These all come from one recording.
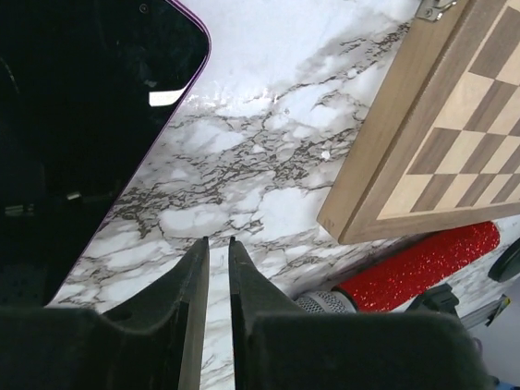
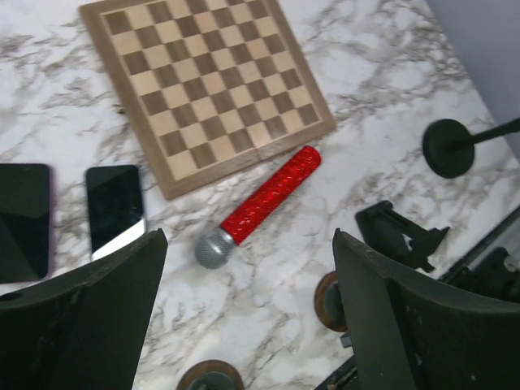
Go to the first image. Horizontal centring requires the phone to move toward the right.
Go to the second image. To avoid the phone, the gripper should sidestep right.
